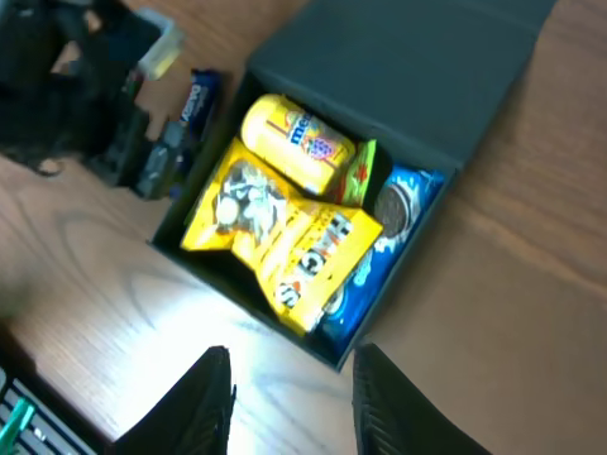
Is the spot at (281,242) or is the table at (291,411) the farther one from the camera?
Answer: the table at (291,411)
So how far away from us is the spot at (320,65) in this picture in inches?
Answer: ~14 inches
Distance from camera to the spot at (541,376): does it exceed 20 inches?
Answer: no
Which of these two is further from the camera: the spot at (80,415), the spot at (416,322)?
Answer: the spot at (80,415)
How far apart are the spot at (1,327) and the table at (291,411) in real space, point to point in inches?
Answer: ~15 inches
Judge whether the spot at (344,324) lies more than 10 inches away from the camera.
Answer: yes
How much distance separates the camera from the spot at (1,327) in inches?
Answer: ~19 inches
